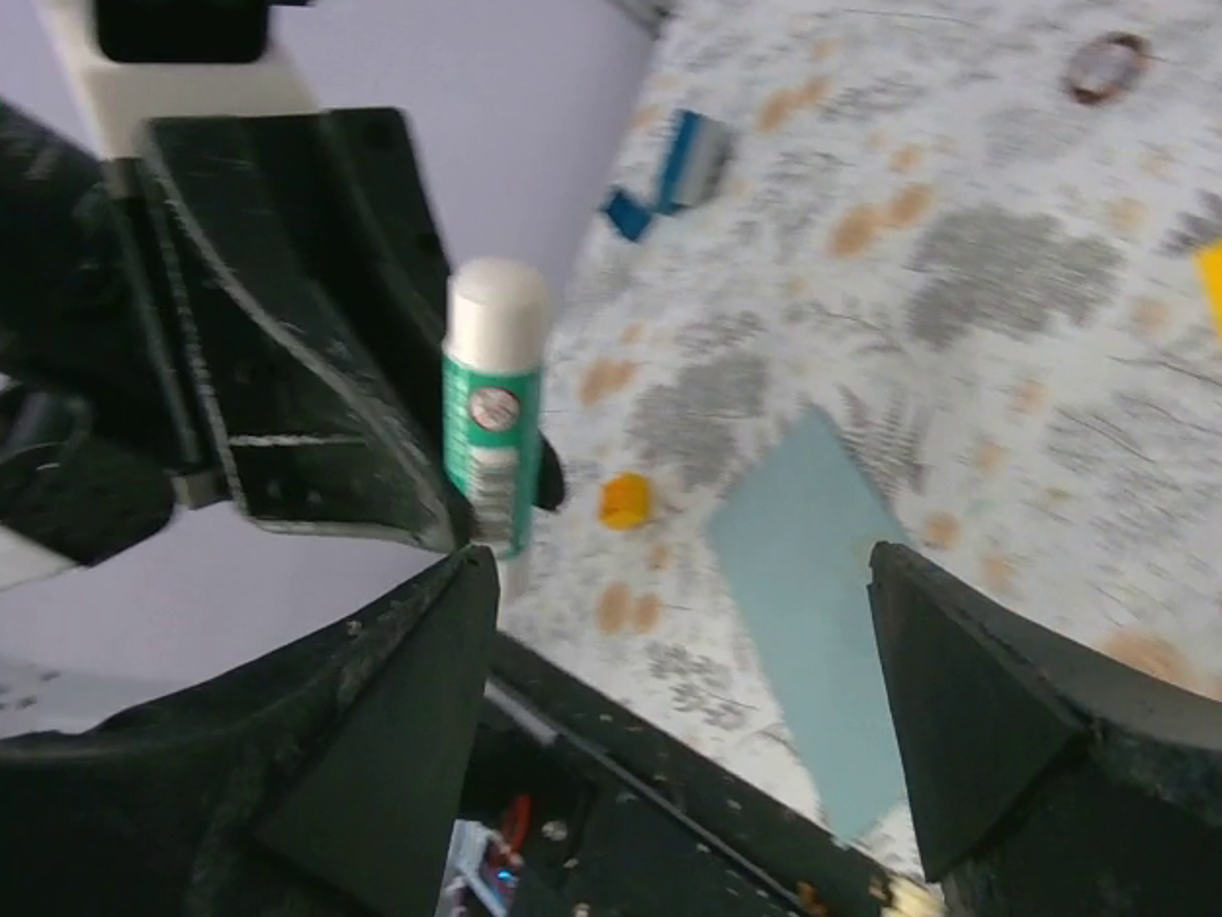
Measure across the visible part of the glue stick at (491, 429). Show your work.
Actual span ≈ 1.9 cm
Edge pixels: (444, 426), (538, 432)
Span in the image = √((538 - 444)² + (432 - 426)²) = 94 px
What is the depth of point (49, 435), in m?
0.291
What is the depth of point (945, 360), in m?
0.451
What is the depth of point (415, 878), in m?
0.106
